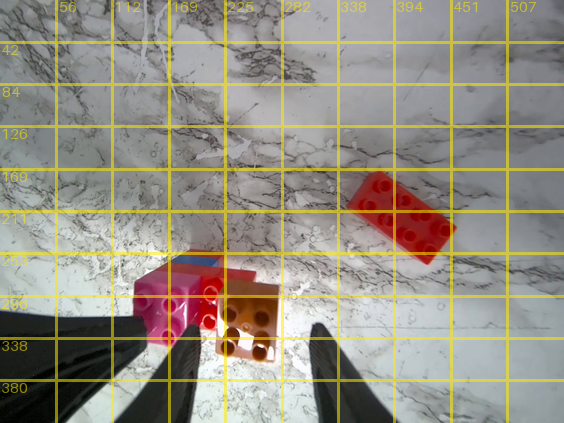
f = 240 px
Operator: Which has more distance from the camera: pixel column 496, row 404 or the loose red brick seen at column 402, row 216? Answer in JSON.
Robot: {"value": "pixel column 496, row 404"}
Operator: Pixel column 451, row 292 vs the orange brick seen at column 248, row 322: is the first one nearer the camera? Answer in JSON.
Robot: {"value": false}
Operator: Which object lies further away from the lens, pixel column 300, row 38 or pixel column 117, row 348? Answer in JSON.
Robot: {"value": "pixel column 300, row 38"}
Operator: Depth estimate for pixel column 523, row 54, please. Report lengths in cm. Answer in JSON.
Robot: {"value_cm": 19.2}
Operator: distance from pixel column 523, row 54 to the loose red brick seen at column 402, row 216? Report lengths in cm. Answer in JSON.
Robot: {"value_cm": 14.5}
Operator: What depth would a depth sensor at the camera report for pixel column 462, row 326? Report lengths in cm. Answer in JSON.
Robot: {"value_cm": 20.3}
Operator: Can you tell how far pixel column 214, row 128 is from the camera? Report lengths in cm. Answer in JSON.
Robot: {"value_cm": 19.4}
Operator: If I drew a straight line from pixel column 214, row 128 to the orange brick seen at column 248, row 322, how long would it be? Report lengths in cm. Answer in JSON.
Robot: {"value_cm": 14.5}
